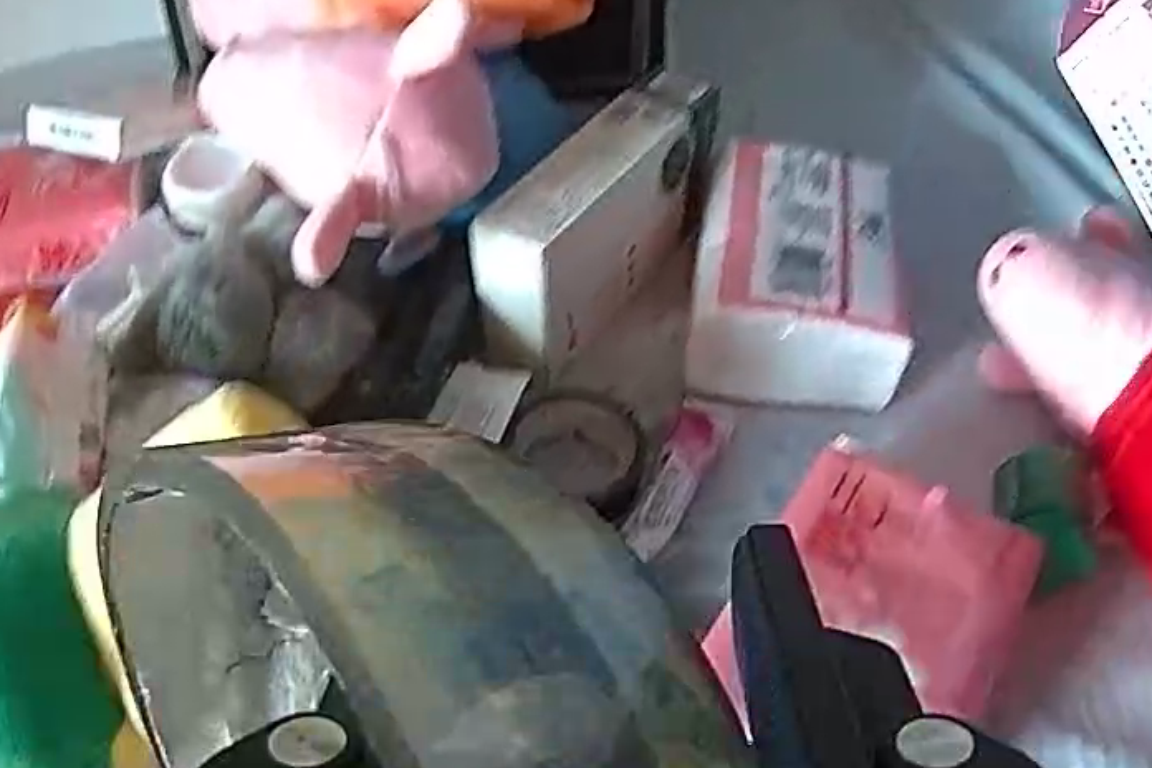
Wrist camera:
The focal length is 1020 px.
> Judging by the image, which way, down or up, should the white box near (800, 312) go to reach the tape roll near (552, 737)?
down
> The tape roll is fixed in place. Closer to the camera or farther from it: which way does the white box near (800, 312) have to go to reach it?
closer
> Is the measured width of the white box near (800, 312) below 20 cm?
yep
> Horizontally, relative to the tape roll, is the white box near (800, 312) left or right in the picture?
right
